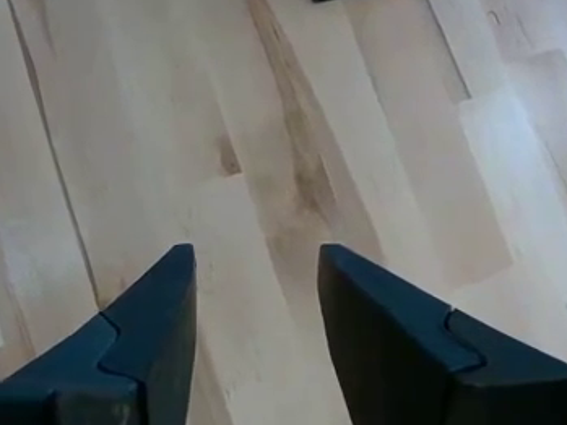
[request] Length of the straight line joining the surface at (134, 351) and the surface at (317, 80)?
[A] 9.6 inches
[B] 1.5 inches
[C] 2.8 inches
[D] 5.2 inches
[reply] [A] 9.6 inches
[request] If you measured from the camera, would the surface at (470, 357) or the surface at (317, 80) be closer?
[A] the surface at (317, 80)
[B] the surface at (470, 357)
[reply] [B] the surface at (470, 357)
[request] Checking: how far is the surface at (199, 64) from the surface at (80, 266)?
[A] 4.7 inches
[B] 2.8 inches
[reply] [A] 4.7 inches
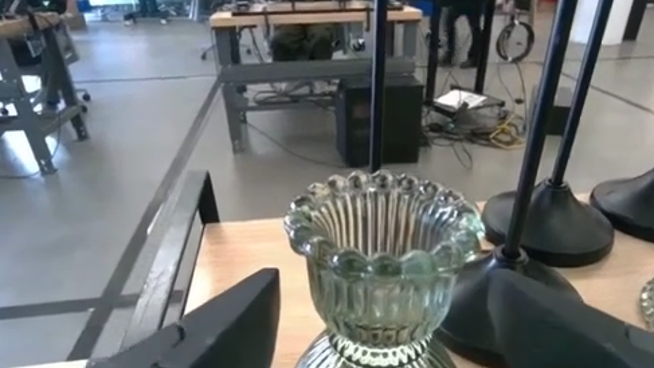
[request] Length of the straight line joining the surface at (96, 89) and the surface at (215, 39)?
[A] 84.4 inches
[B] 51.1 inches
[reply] [A] 84.4 inches
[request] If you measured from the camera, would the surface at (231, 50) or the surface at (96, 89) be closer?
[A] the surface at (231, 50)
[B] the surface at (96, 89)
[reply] [A] the surface at (231, 50)
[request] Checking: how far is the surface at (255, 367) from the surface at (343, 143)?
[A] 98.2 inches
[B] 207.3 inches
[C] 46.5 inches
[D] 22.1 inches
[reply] [A] 98.2 inches
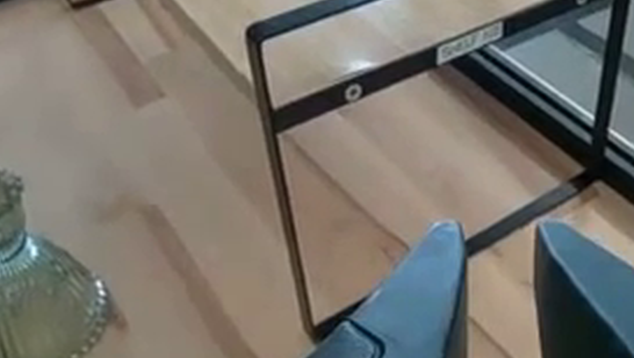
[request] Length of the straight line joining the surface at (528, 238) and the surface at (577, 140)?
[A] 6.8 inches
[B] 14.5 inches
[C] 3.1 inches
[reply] [C] 3.1 inches
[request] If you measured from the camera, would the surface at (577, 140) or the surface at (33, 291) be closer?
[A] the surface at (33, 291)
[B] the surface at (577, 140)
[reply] [A] the surface at (33, 291)
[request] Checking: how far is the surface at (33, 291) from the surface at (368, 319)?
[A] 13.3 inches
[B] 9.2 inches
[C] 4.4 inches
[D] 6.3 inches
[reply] [A] 13.3 inches
